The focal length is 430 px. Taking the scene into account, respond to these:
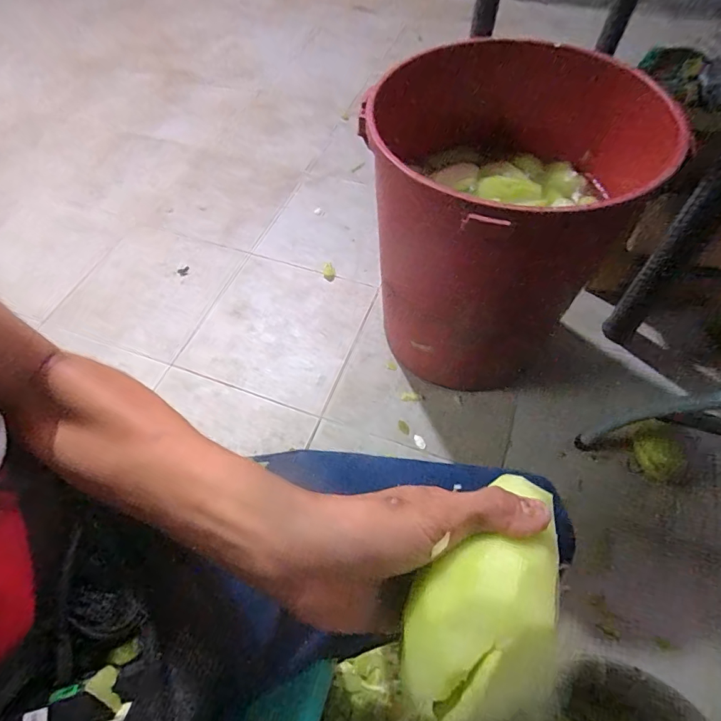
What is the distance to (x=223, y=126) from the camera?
153.7cm

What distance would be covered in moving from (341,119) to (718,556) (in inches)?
61.93

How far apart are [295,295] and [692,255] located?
0.895 m

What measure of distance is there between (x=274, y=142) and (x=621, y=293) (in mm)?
1213

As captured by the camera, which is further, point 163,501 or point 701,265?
point 701,265

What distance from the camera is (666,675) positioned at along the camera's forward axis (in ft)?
2.254

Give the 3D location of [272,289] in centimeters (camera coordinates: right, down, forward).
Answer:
(-23.5, -19.0, 113.9)

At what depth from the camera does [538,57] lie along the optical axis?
0.612 metres

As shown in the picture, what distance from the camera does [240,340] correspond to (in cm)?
106.0

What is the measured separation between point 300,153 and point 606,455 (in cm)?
131.1

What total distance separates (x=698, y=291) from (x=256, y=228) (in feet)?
3.726

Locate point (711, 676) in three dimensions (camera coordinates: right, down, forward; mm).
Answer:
(550, 495, 669)

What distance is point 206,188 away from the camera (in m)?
1.364

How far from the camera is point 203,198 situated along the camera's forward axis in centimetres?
134.0

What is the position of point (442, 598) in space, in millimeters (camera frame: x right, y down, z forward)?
(37, 108, 194)

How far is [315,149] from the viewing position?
147.6 centimetres

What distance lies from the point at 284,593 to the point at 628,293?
3.638 ft

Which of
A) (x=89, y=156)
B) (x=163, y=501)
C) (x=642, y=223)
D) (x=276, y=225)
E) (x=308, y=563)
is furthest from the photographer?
(x=89, y=156)

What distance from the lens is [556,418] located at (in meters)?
0.899

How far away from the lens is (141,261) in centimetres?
121.7

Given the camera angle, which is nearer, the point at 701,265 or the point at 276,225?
the point at 701,265

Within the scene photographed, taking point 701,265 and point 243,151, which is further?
point 243,151

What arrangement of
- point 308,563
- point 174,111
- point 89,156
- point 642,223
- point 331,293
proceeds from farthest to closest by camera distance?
point 174,111 > point 89,156 > point 331,293 > point 642,223 > point 308,563
